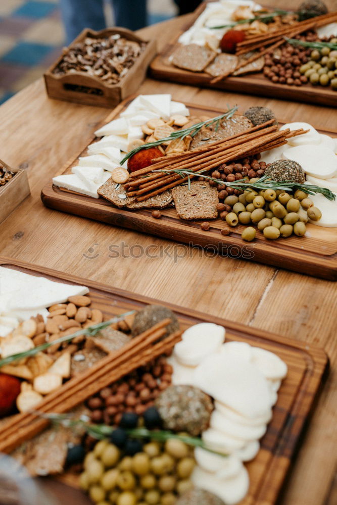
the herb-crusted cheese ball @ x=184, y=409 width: 0.058 m.
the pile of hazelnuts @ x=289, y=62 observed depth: 1.300 m.
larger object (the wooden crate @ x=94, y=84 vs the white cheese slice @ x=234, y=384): The wooden crate.
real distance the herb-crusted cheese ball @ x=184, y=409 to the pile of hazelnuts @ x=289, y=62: 0.751 m.
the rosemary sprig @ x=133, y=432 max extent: 0.200 m.
